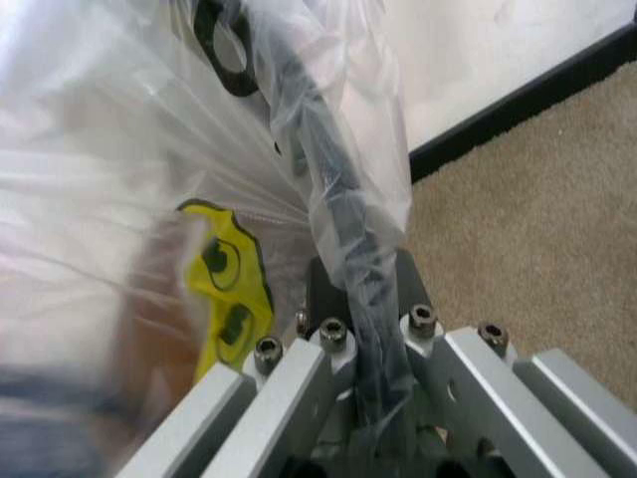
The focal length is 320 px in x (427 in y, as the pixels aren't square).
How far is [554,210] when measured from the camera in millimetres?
438

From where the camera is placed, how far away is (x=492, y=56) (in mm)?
454

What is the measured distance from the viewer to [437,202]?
1.728 feet

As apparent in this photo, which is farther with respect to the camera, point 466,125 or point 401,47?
point 466,125

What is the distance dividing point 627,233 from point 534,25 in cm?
23.4

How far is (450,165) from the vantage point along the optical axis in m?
0.542

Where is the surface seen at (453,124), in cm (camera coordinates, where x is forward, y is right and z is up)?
(51.0, 21.9, 14.0)

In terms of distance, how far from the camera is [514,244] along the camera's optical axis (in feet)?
1.462

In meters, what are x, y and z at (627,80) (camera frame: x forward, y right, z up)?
(0.466, 0.455, 0.177)

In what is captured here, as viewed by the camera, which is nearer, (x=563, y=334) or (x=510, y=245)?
(x=563, y=334)

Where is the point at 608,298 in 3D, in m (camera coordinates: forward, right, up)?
(0.371, 0.341, -0.049)

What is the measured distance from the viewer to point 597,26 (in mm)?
450

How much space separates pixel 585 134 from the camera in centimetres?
46.1

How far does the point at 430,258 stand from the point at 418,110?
17.0 cm

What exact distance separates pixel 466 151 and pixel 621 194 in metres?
0.201

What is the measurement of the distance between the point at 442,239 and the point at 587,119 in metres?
0.245

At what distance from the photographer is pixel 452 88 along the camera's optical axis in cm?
47.4

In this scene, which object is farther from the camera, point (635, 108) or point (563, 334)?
point (635, 108)

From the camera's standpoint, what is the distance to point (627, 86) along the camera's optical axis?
462 millimetres

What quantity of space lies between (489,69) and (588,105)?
0.161 meters

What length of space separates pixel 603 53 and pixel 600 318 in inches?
12.02
